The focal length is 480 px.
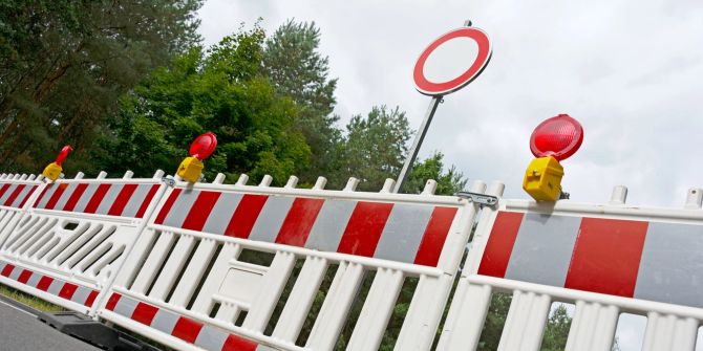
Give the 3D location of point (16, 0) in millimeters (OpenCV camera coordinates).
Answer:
(-10496, -5486, 15000)

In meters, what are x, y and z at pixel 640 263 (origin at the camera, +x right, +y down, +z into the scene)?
(1.24, 0.38, 2.06)

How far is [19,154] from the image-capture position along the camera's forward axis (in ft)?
89.5

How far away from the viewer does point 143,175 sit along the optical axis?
1784 centimetres

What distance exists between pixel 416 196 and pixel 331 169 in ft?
86.7

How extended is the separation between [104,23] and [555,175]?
86.3 feet

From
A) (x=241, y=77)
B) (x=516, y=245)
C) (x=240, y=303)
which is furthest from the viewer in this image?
(x=241, y=77)

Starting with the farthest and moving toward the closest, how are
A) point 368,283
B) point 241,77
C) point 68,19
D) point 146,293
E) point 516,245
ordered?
point 368,283
point 241,77
point 68,19
point 146,293
point 516,245

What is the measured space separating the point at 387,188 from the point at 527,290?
1266 millimetres

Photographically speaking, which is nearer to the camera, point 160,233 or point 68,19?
point 160,233

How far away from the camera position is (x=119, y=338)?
3672 mm

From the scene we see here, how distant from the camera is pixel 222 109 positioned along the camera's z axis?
61.1 feet

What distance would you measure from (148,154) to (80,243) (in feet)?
43.8

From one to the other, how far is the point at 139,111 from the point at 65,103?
8671 mm

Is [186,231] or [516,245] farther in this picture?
[186,231]

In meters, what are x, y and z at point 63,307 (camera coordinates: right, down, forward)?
(-2.64, 1.21, 4.39)

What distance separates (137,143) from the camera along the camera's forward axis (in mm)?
17281

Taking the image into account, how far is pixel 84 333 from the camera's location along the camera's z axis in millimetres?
3562

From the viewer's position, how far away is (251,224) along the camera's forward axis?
3615 mm

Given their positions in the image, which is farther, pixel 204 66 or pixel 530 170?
pixel 204 66

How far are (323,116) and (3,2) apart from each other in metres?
18.8

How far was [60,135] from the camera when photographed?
92.7 feet

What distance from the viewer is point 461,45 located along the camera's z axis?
13.9ft
